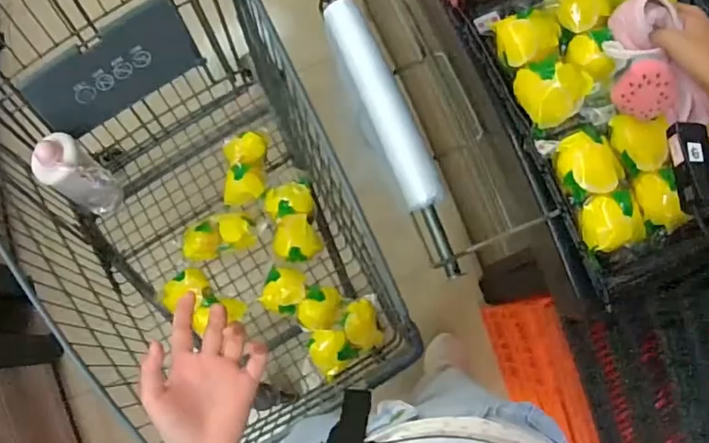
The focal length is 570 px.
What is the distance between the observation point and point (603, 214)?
1.690 ft

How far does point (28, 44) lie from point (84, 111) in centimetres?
15.8

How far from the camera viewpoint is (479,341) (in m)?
1.385

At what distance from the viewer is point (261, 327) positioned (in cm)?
90.6

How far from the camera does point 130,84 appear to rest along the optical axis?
821mm

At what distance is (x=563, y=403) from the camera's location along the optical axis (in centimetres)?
96.9

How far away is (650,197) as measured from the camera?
1.696 ft

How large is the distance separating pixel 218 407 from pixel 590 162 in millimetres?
408

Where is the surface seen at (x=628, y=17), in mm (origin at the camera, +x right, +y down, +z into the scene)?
(269, -198, 481)

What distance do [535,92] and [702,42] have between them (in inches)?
7.09

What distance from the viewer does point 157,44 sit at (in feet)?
2.614

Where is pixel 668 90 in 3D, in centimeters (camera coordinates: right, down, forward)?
(29.5, -12.3, 46.3)

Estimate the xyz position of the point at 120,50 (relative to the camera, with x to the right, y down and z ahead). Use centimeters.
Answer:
(-34.9, -26.0, 77.3)

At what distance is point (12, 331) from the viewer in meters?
1.120

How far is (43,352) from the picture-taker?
1219 millimetres
